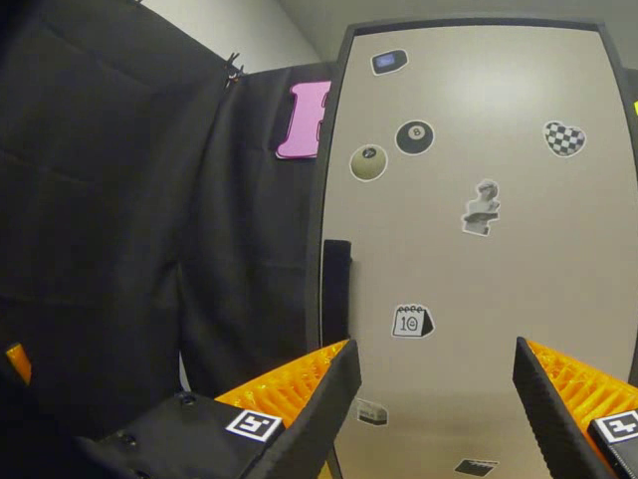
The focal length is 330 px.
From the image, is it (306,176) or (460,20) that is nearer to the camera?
(460,20)

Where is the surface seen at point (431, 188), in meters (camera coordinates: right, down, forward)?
(0.118, -0.061, 0.317)

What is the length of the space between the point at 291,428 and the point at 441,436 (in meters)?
0.329

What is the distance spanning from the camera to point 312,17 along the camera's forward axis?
2211mm

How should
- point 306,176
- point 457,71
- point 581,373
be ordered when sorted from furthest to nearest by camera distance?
1. point 306,176
2. point 457,71
3. point 581,373

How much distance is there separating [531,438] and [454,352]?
0.169 m

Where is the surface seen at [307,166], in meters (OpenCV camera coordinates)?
(-0.044, -0.246, 0.953)

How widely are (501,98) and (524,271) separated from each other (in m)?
0.224

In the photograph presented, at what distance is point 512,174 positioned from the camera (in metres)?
0.271

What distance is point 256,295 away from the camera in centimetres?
99.0

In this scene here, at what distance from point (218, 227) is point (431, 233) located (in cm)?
84.4

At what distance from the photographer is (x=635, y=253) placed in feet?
0.635

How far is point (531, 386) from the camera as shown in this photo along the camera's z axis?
3.83 inches

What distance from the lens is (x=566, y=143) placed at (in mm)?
238

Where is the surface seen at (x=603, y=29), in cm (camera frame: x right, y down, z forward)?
(33.9, -32.5, 19.9)

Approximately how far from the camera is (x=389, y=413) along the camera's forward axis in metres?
0.330

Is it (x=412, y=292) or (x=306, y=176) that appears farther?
(x=306, y=176)

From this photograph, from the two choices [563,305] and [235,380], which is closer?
[563,305]

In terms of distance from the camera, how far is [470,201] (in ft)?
0.965

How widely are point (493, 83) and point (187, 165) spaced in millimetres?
1062

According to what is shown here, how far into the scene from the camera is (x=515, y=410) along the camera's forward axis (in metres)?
0.256

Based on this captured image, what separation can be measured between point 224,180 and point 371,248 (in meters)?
0.828

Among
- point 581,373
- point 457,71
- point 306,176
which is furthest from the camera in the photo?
point 306,176
